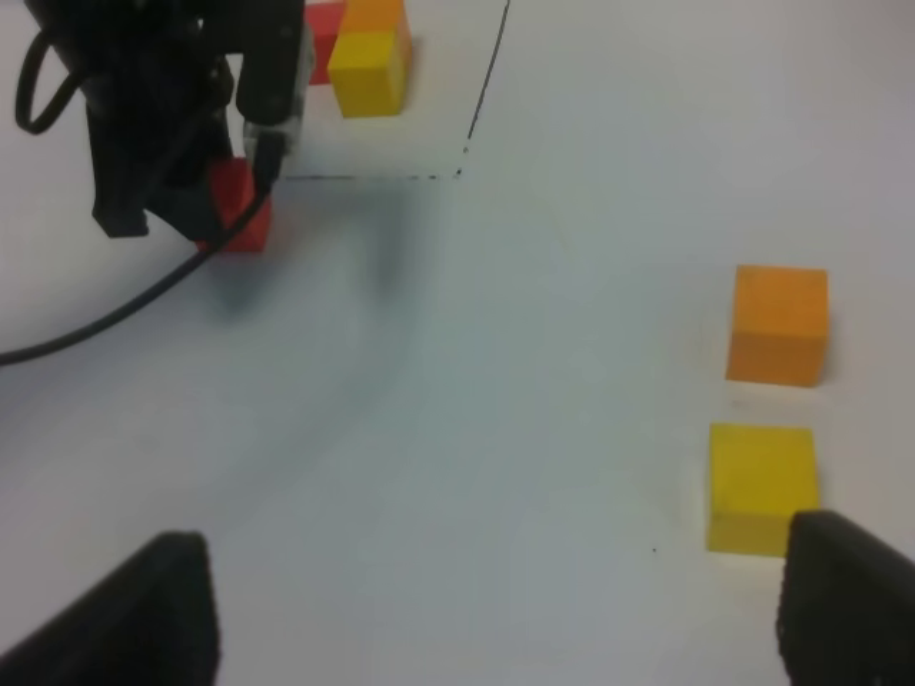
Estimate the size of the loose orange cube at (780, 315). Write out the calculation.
Actual size ≈ 5.5 cm
Edge pixels: (775, 384), (785, 267)
Size in pixels = sqrt((785 - 775)^2 + (384 - 267)^2) = 117 px
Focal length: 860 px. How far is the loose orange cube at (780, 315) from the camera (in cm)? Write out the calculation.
Depth = focal length * actual size / size in pixels = 860 * 5.5 / 117 = 40.4 cm
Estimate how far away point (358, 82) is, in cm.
56.9
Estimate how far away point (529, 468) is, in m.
0.41
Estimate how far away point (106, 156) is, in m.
0.39
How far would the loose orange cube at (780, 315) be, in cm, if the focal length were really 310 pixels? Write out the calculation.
Depth = focal length * actual size / size in pixels = 310 * 5.5 / 117 = 14.6 cm
